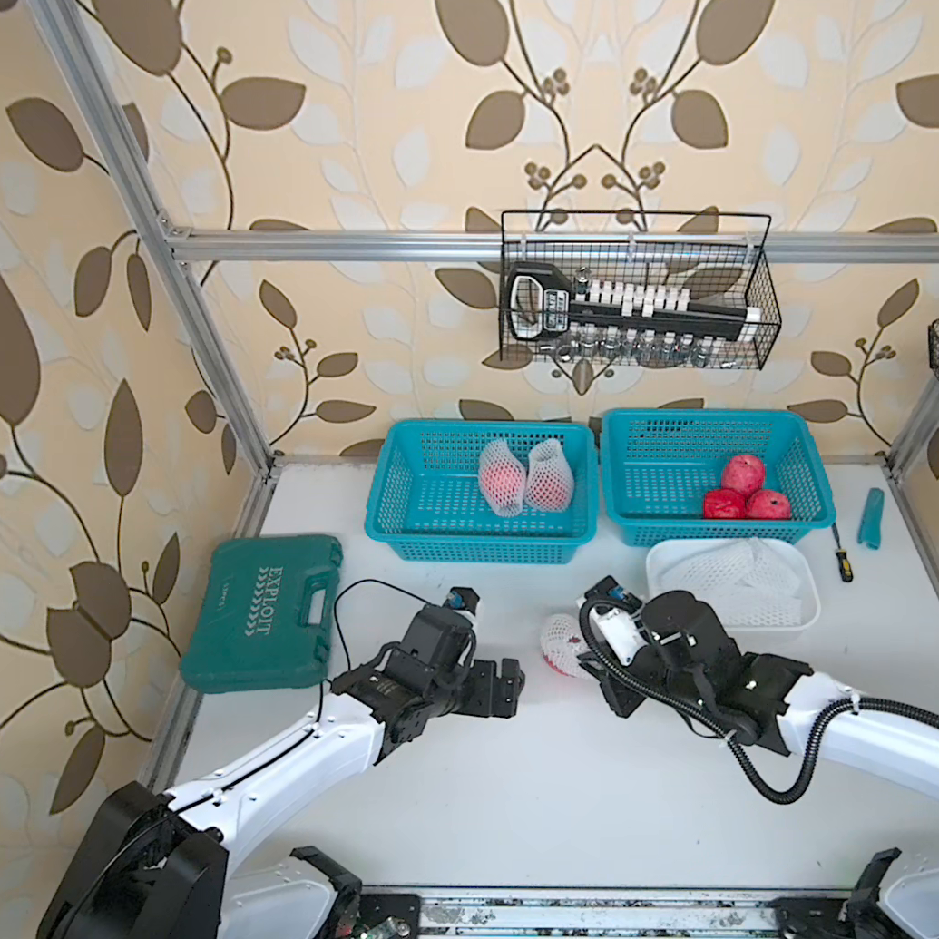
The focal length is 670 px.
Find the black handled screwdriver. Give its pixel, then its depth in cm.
(846, 571), 106.2 cm
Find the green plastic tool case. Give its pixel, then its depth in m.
(266, 617), 0.965 m
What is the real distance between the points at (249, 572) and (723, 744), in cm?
74.3
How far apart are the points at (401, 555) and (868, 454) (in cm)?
88.3
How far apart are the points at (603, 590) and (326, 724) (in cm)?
31.1
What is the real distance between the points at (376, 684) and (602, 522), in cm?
49.5
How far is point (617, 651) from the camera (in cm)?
72.5
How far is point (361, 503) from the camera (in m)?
1.035
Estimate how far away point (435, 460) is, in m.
1.188
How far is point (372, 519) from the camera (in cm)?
101.5
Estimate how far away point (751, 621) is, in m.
0.965
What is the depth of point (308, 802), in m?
0.528
